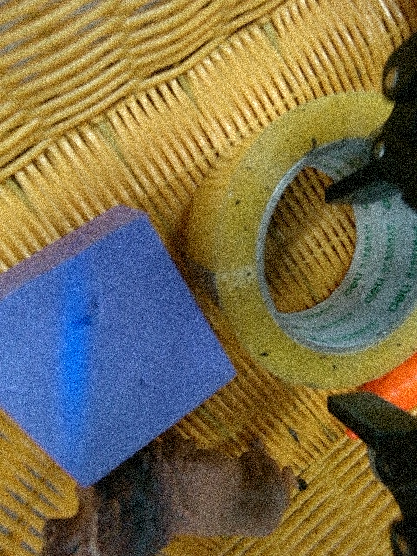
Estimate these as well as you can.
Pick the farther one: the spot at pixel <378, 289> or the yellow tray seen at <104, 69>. The spot at pixel <378, 289>.
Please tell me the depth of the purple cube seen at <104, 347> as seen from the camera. Approx. 3.6 inches.
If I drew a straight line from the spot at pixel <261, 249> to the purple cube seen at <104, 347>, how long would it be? Approx. 2.2 inches.
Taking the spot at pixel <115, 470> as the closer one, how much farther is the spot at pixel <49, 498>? Approx. 1.5 inches.
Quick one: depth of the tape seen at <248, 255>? Approx. 4.3 inches.
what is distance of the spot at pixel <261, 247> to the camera Approx. 4.3 inches.
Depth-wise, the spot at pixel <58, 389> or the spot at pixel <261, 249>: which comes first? The spot at pixel <58, 389>.
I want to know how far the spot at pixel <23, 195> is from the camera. Approx. 5.0 inches.
